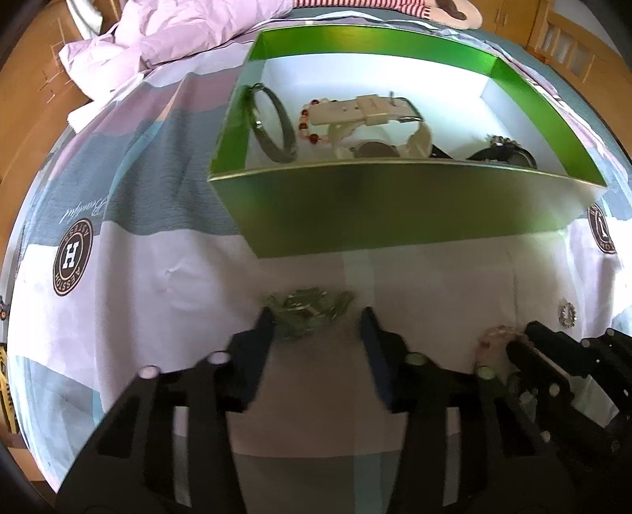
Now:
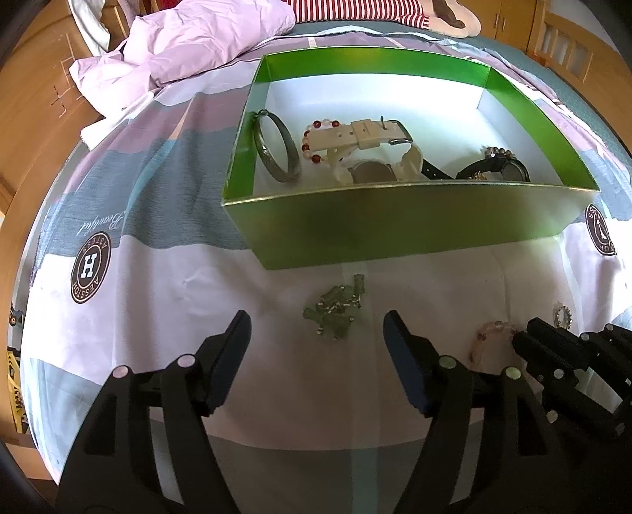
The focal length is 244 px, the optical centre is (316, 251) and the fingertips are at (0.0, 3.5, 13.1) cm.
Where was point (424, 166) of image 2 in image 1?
[432, 150]
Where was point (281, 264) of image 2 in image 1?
[273, 251]
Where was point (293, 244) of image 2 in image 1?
[287, 228]
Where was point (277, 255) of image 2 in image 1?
[269, 241]
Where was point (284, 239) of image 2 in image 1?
[280, 223]
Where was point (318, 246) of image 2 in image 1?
[318, 232]
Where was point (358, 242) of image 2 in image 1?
[357, 228]
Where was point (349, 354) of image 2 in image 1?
[350, 355]
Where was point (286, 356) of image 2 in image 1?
[281, 356]
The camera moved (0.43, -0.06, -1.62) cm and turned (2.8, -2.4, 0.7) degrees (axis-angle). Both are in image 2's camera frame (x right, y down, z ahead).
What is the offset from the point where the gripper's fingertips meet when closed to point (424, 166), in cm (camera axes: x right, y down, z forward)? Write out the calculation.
In image 1: (432, 150)
Lens distortion: too large to triangulate
Depth by eye ≈ 16.9 cm
Right of the camera ≈ 8.5 cm
Down from the camera ≈ -6.7 cm
Offset = (right, down, depth) − fingertips = (8.5, -6.7, 16.9) − (0.0, 3.5, 13.1) = (8.5, -10.2, 3.8) cm
Would the fingertips close on that exact spot? no
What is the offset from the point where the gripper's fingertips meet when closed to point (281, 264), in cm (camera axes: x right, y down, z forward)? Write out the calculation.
In image 1: (273, 251)
Lens distortion: small
Corrected for the turn = (273, 251) rotated by (-2.8, 2.4, -0.7) degrees = (283, 263)
Parallax in x = 283 − 281 = 2 px, too small to triangulate
Depth by eye ≈ 14.8 cm
Right of the camera = (x − centre x) × depth / focal length = (281 − 316) × 14.8 / 244 = -2.1 cm
Down from the camera = (y − centre y) × depth / focal length = (264 − 251) × 14.8 / 244 = 0.8 cm
Offset = (right, down, depth) − fingertips = (-2.1, 0.8, 14.8) − (0.0, 3.5, 13.1) = (-2.1, -2.7, 1.7) cm
Would the fingertips close on that exact spot? no
